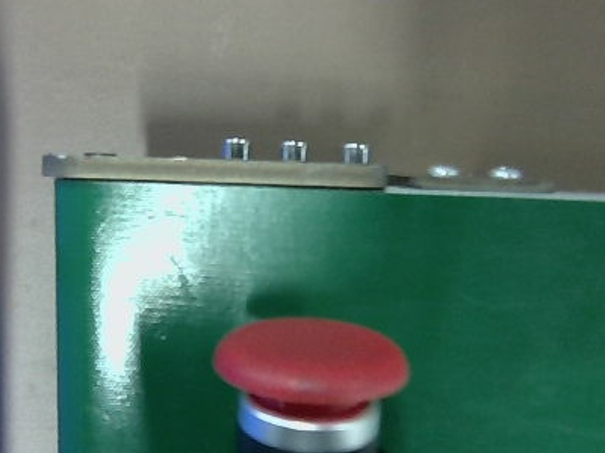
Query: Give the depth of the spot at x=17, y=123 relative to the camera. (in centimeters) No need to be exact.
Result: 23cm, roughly.
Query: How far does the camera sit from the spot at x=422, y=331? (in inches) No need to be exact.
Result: It's about 7in away.
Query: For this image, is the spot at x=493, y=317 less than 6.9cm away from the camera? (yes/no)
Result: no
